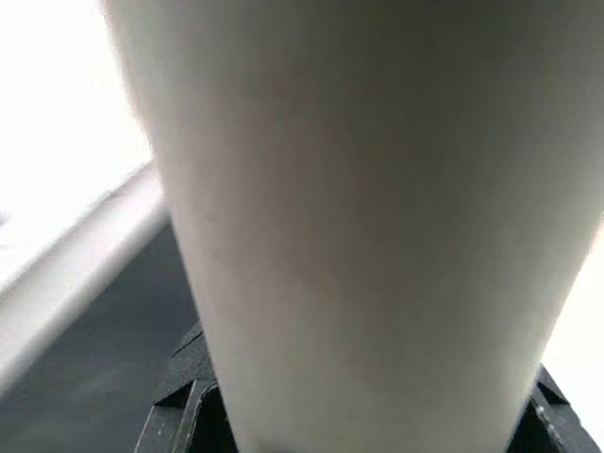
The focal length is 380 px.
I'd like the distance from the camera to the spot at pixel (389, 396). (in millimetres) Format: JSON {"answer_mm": 51}
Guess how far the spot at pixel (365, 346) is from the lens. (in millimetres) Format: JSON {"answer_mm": 47}
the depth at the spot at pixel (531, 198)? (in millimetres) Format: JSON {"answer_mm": 40}
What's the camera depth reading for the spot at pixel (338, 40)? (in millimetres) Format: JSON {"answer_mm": 33}
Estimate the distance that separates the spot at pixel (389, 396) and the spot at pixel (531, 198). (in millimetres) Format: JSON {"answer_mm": 31}
